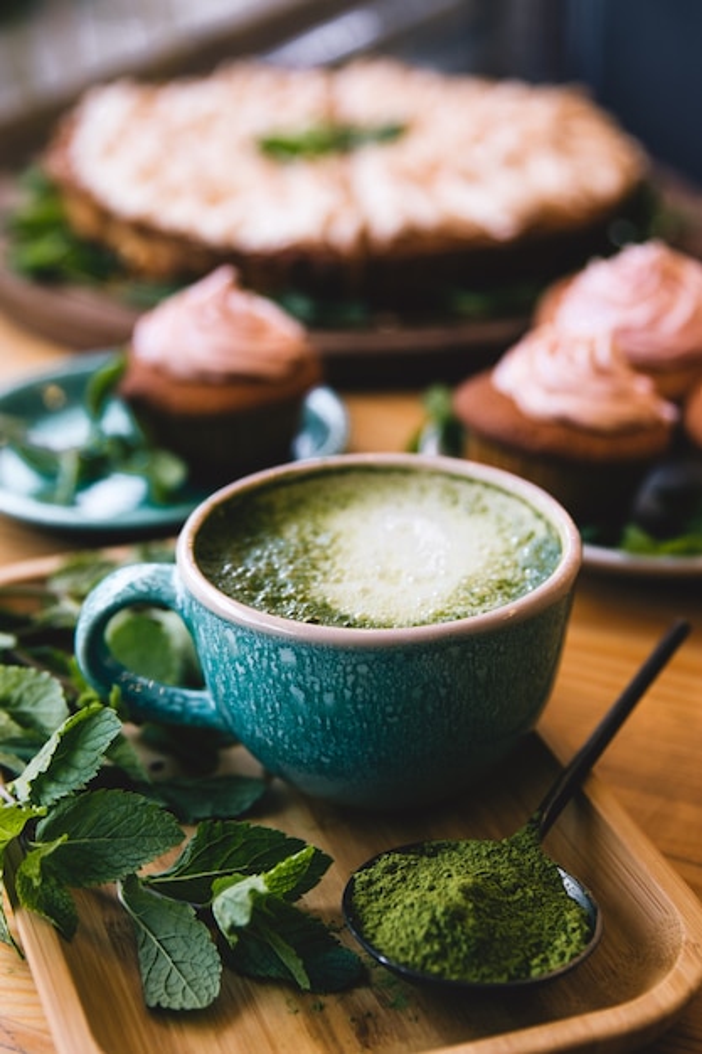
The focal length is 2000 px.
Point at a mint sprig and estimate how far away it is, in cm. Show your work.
Location: (327, 140)
Edges: (260, 149), (406, 128)
Apparent size = √((406 − 260)² + (149 − 128)²) = 148 px
Actual size ≈ 7.2 cm
Distance = focal length × actual size ÷ apparent size = 2000 × 7.2 ÷ 148 = 97.3 cm
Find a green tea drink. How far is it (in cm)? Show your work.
Location: (377, 546)
Edges: (196, 549), (559, 546)
Apparent size = √((559 − 196)² + (549 − 546)²) = 363 px
Actual size ≈ 9.0 cm
Distance = focal length × actual size ÷ apparent size = 2000 × 9.0 ÷ 363 = 49.6 cm
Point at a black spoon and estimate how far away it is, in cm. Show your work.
Location: (541, 829)
Edges: (420, 980), (689, 627)
Apparent size = √((689 − 420)² + (980 − 627)²) = 444 px
Actual size ≈ 10.8 cm
Distance = focal length × actual size ÷ apparent size = 2000 × 10.8 ÷ 444 = 48.6 cm
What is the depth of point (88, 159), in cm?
94.4
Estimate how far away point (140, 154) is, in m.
0.94
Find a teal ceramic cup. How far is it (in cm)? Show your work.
Location: (349, 672)
Edges: (76, 647), (556, 667)
Apparent size = √((556 − 76)² + (667 − 647)²) = 480 px
Actual size ≈ 11.1 cm
Distance = focal length × actual size ÷ apparent size = 2000 × 11.1 ÷ 480 = 46.2 cm
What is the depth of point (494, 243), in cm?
83.6
